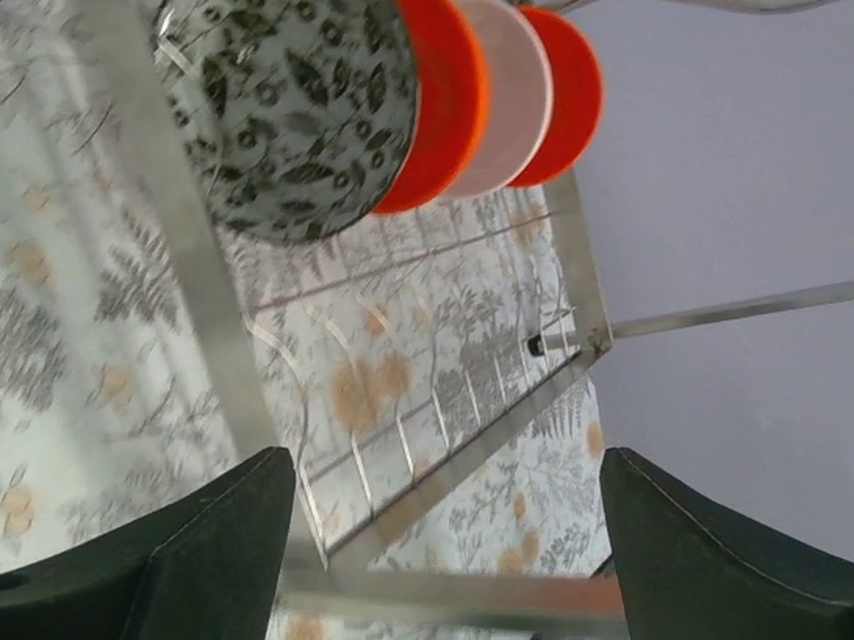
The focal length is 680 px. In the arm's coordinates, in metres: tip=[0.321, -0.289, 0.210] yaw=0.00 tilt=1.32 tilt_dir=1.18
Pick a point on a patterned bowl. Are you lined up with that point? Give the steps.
Patterned bowl: at (283, 57)
Where the gripper would land, going straight down: (24, 481)
Offset right in the picture ≈ 0.048 m
Offset up in the picture ≈ 0.188 m
Picture right, in the arm's axes = (cos(yaw), sin(yaw)) = (cos(0.00), sin(0.00)) = (1.000, 0.000)
Picture up, in the arm's axes = (-sin(yaw), cos(yaw)) = (0.000, 1.000)
Move = offset right × picture right + offset up × picture up = 0.048 × (1.000, 0.000) + 0.188 × (0.000, 1.000) = (0.048, 0.188) m
Goal = tip + move = (0.321, -0.289) + (0.048, 0.188) = (0.369, -0.101) m
Length of the move = √(0.048² + 0.188²) = 0.194 m
Lined up (within 0.02 m)? 0.194 ≥ 0.02, so no
